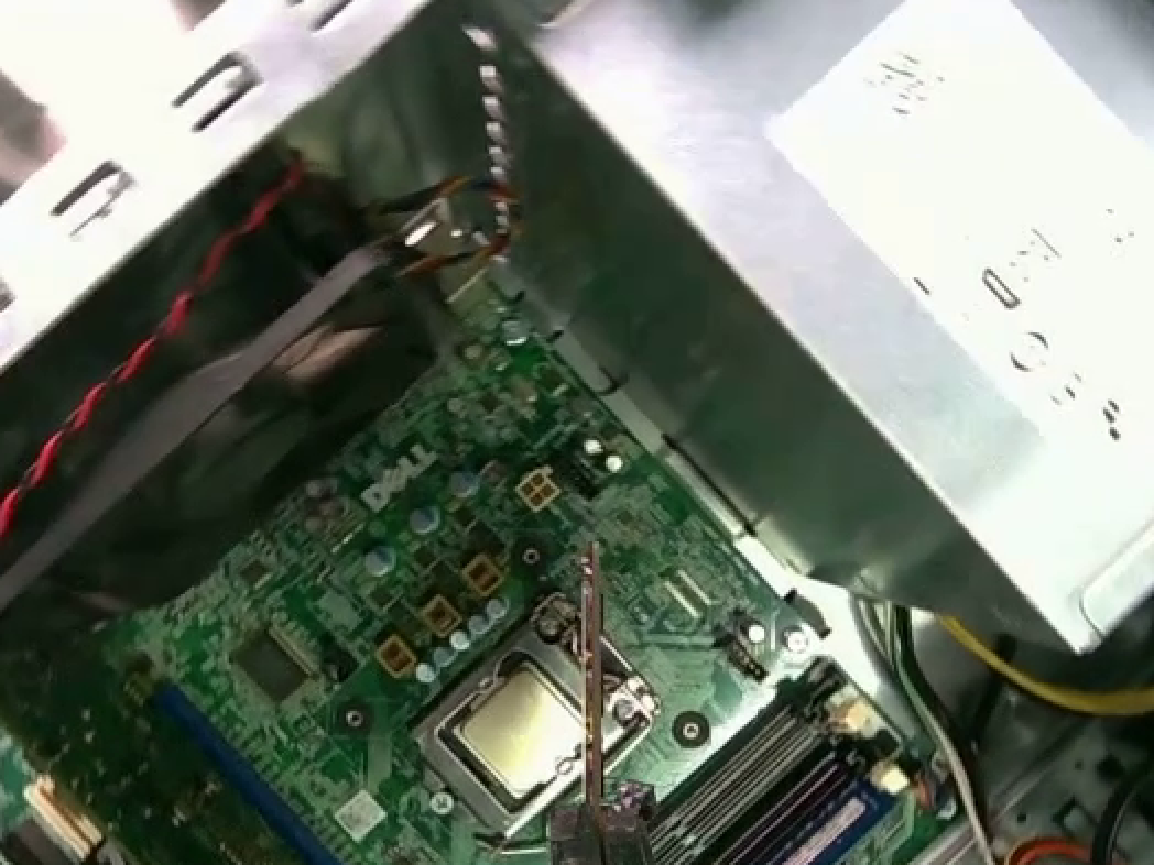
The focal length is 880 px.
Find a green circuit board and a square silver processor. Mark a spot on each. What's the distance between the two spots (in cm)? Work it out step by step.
Green circuit board: at (353, 610), depth: about 27.5 cm
Square silver processor: at (505, 736), depth: about 27.0 cm
Difference in the image plane: about 6.1 cm
Depth difference = 27.5 - 27.0 = 0.5 cm
Distance = sqrt(difference in the image plane^2 + depth difference^2) = sqrt(6.1^2 + 0.5^2) = 6.1 cm
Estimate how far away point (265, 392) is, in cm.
15.5
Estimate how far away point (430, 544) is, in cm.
27.6
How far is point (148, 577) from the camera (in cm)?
19.4
